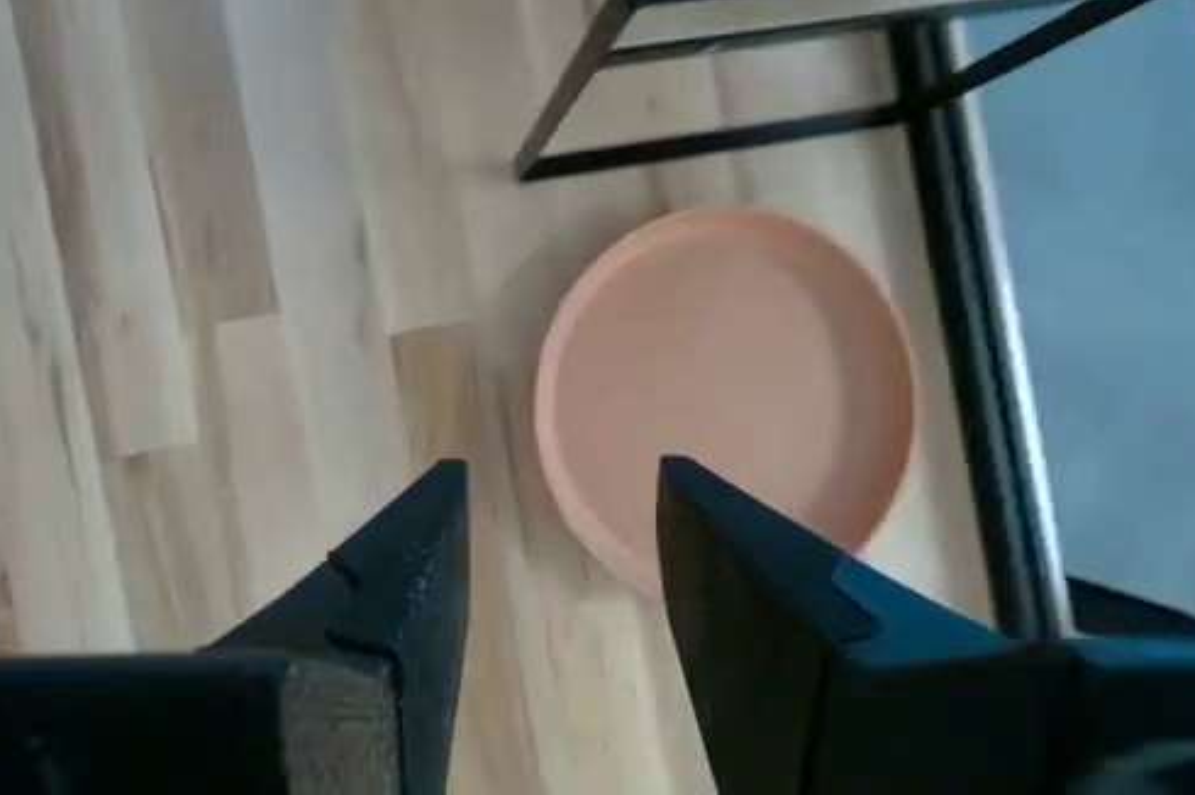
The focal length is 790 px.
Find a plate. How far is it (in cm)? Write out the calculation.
Position in the image: (727, 352)
Endpoints: (537, 432), (907, 350)
Size in the image = √((907 − 537)² + (432 − 350)²) = 379 px
Real size ≈ 18.4 cm
Depth = focal length × real size ÷ size in the image = 790 × 18.4 ÷ 379 = 38.4 cm
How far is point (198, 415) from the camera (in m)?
0.35
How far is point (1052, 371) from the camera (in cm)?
135.8
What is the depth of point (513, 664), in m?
0.36
